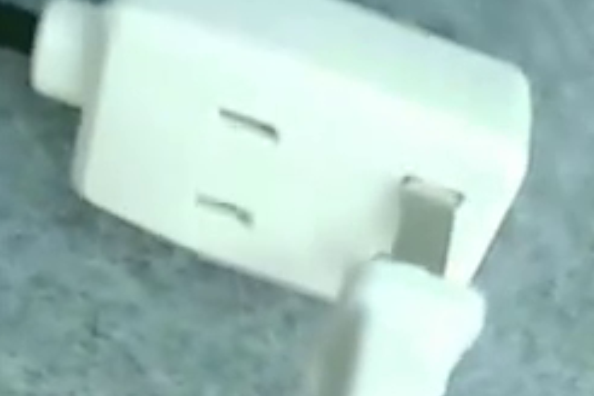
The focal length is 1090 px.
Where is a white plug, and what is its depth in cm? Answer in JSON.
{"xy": [259, 114], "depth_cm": 12.1}
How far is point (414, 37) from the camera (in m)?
0.12
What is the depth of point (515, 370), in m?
0.16
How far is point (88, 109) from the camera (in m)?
0.12
